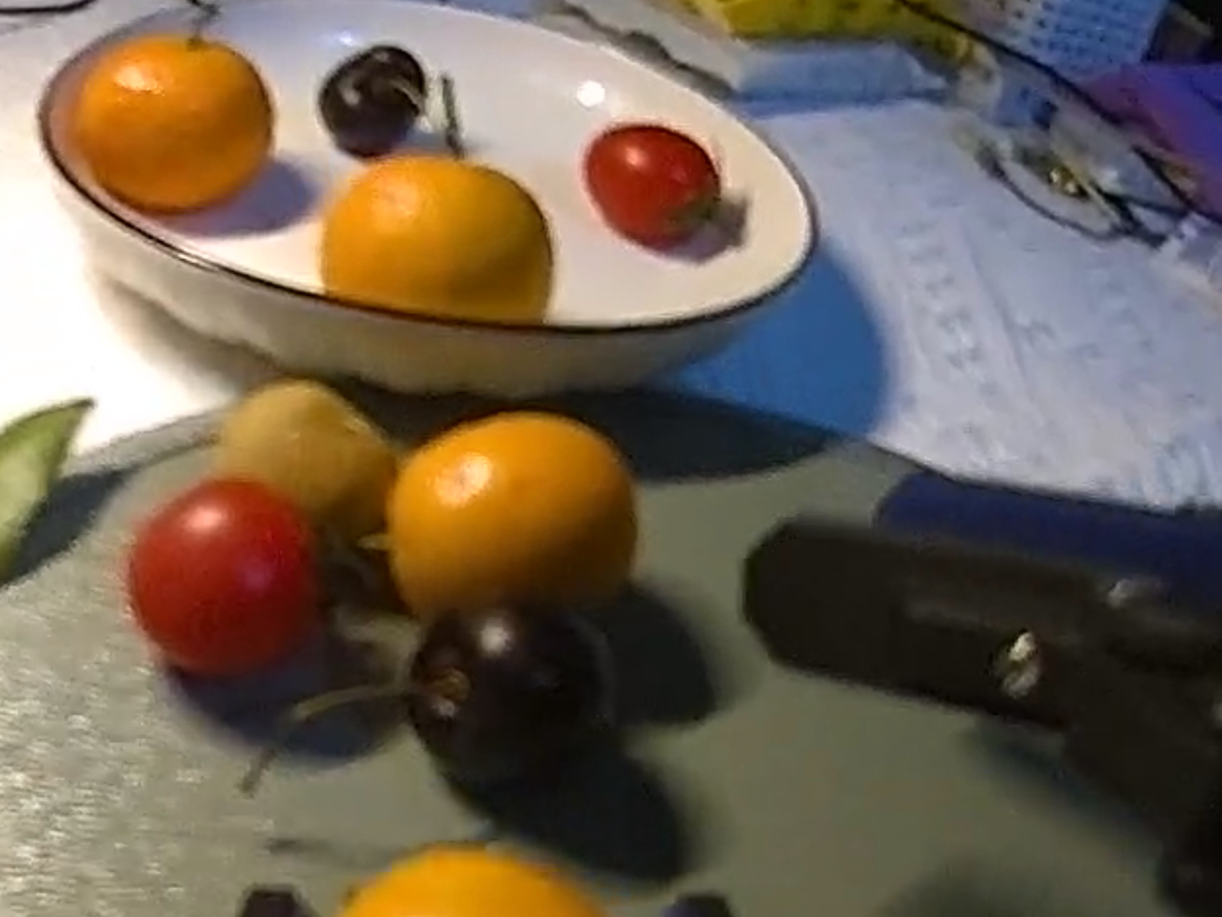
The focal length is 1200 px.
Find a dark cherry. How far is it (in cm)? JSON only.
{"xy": [512, 692], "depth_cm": 14.7}
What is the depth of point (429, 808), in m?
0.161
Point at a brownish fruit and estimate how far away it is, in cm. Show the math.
Location: (306, 443)
Edge pixels: (237, 406), (386, 504)
Apparent size = √((386 − 237)² + (504 − 406)²) = 178 px
Actual size ≈ 2.7 cm
Depth = focal length × actual size ÷ apparent size = 1200 × 2.7 ÷ 178 = 18.2 cm
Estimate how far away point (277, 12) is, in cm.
29.3
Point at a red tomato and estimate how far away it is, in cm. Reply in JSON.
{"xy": [224, 575], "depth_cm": 15.3}
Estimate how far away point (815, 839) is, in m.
0.169
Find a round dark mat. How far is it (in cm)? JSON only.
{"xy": [880, 741], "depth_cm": 18.5}
